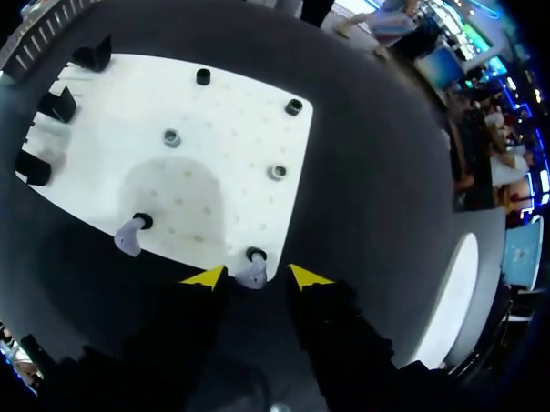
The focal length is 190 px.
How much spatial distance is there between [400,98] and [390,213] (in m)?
0.19

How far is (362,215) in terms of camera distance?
173 mm

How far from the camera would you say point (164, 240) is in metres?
0.11

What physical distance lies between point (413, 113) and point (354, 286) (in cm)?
28.1

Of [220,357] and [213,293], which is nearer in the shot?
[213,293]

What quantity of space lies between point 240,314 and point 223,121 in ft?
0.49

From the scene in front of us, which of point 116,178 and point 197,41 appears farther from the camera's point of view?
point 197,41

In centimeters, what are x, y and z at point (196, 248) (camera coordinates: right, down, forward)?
(-5.2, 2.9, 12.0)

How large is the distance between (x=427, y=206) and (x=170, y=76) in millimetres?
342

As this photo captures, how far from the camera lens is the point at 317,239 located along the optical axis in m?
0.15

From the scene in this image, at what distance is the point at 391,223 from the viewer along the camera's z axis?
18.6cm

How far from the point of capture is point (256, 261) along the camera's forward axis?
0.11 m

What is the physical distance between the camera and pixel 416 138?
0.720 feet

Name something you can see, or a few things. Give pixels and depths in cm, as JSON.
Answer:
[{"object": "small lavender earbud", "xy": [251, 274], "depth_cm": 10.0}]

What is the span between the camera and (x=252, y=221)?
13.3 centimetres

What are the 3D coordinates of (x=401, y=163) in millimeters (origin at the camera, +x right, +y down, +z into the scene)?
(159, -52, 200)

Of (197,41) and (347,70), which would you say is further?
(347,70)

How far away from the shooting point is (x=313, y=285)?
90 millimetres
